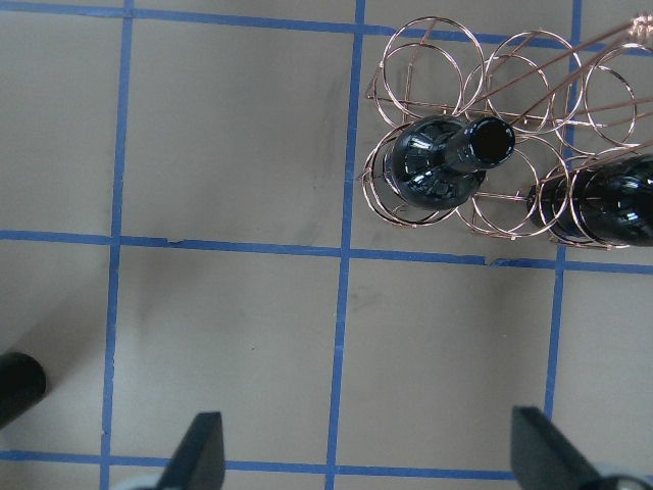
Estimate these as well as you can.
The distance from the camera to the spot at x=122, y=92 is 19 in.
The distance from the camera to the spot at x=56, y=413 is 20 in.
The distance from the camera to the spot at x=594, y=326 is 21 in.
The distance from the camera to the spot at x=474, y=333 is 21 in.
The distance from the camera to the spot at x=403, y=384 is 21 in.
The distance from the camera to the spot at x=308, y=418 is 20 in.
